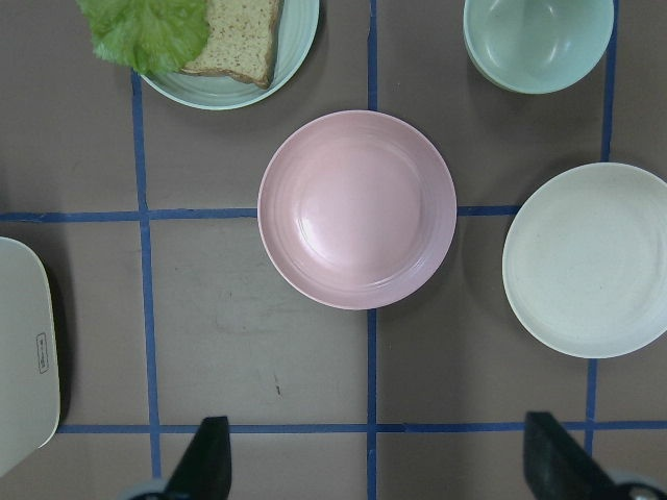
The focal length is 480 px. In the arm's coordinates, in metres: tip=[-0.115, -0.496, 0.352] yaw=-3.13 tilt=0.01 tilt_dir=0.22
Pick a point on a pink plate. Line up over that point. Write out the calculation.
Pink plate: pixel (357, 202)
Going straight down, the gripper lands at: (351, 268)
Offset right in the picture ~ 0.007 m
Offset up in the picture ~ 0.071 m
Picture right, in the arm's axes = (cos(yaw), sin(yaw)) = (cos(-3.13), sin(-3.13)) = (-1.000, -0.012)
Picture up, in the arm's axes = (-sin(yaw), cos(yaw)) = (0.012, -1.000)
Move = offset right * picture right + offset up * picture up = 0.007 * (-1.000, -0.012) + 0.071 * (0.012, -1.000) = (-0.006, -0.071) m
New position = tip + move = (-0.115, -0.496) + (-0.006, -0.071) = (-0.121, -0.567) m
Length of the move = sqrt((-0.006)**2 + (-0.071)**2) = 0.071 m
Lined up before moving (within 0.02 m)? 0.071 >= 0.02, so no
